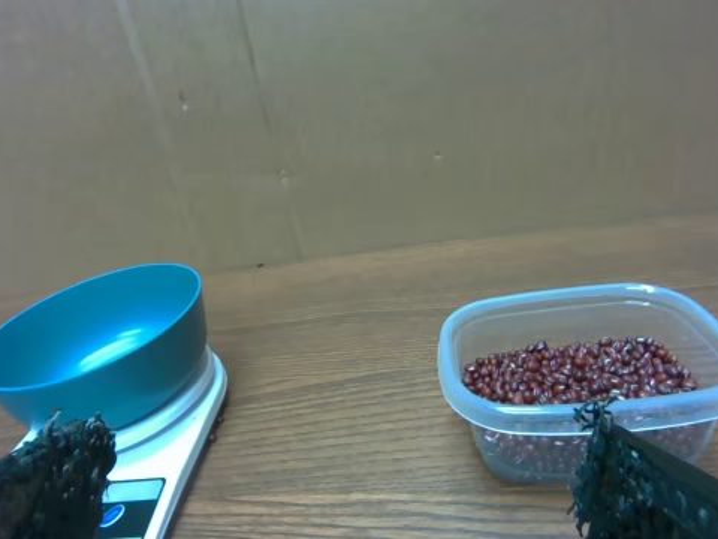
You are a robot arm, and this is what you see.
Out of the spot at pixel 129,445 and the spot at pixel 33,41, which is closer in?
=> The spot at pixel 129,445
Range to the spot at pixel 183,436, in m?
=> About 0.348 m
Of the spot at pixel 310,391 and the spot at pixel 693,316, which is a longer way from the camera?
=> The spot at pixel 310,391
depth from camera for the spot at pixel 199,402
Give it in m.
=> About 0.374 m
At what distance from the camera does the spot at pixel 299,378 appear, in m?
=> About 0.422 m
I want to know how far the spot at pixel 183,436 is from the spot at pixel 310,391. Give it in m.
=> About 0.104 m
